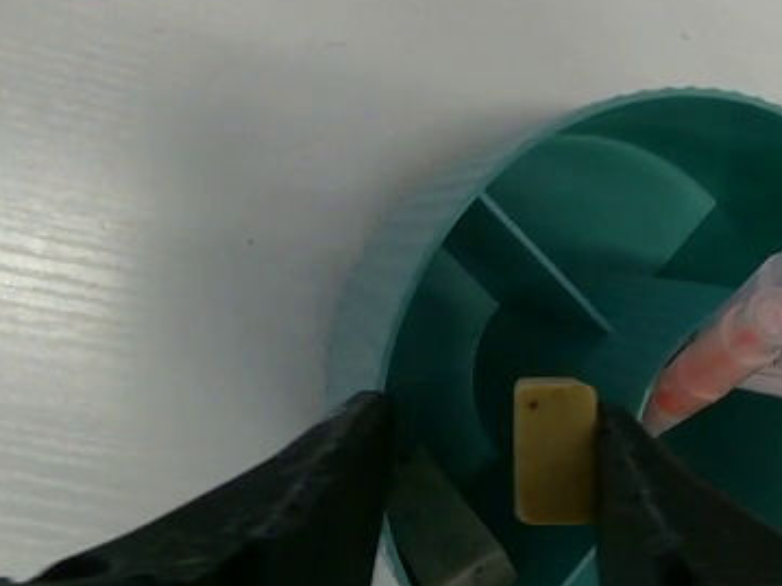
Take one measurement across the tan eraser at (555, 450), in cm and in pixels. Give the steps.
True size ≈ 2.4 cm
Edges: (555, 377), (555, 523)
Apparent size = 523 - 377 = 146 px
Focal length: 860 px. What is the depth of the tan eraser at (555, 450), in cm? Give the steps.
Depth = focal length × true size / apparent size = 860 × 2.4 / 146 = 14.1 cm
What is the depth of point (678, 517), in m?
0.092
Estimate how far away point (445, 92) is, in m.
0.262
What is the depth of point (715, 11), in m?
0.293
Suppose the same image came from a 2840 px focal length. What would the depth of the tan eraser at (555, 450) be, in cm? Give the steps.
Depth = focal length × true size / apparent size = 2840 × 2.4 / 146 = 46.7 cm
